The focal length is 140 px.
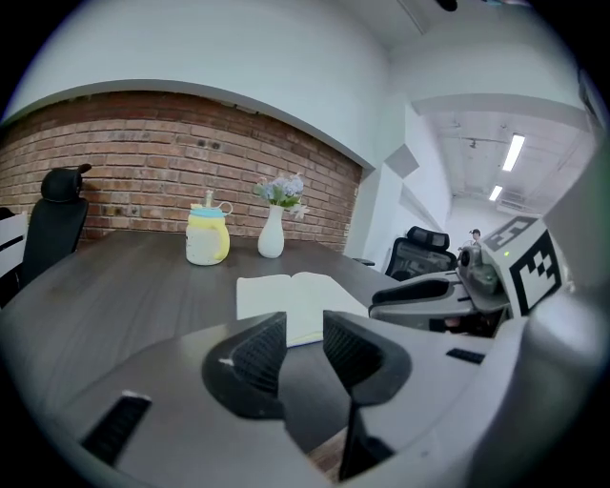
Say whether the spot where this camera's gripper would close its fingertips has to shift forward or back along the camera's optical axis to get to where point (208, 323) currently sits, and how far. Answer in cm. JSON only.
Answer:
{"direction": "forward", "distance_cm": 9.2}

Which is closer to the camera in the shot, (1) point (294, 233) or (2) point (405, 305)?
(2) point (405, 305)

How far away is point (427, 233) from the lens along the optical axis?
1.05m

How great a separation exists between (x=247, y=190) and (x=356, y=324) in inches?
31.40

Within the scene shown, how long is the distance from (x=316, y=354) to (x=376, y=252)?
1223mm

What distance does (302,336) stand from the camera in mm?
223

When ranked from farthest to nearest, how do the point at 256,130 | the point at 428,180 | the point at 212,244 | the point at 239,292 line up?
the point at 428,180
the point at 256,130
the point at 212,244
the point at 239,292

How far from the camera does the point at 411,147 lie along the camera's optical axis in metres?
0.89

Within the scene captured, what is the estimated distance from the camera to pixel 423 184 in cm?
177.4

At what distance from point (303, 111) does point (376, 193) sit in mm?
784

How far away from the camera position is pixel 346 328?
0.260 ft

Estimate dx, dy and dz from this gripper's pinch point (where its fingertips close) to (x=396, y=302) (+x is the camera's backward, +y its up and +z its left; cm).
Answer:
(-1.8, -0.7, -8.4)

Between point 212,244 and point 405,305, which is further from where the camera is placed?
point 212,244

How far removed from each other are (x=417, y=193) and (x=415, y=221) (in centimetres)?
86.8

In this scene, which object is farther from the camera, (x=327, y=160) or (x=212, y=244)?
(x=327, y=160)

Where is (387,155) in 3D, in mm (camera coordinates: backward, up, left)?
(-943, 688, -628)

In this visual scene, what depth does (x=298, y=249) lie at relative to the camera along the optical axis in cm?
76.4

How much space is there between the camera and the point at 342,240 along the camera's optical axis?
4.093ft

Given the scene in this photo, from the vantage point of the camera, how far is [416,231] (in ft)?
3.61

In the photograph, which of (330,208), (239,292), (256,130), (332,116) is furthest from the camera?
(330,208)

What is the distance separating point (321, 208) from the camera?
102.5 centimetres

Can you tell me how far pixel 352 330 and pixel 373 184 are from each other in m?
1.24

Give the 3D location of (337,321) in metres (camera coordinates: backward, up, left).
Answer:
(-0.091, -0.054, -0.021)

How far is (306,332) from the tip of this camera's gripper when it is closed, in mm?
164

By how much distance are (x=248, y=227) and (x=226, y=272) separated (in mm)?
444

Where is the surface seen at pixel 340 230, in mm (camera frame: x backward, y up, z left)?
(-1197, 113, -284)

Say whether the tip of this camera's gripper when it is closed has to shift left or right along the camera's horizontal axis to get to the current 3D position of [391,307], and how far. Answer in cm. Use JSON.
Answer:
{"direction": "right", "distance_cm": 7.6}
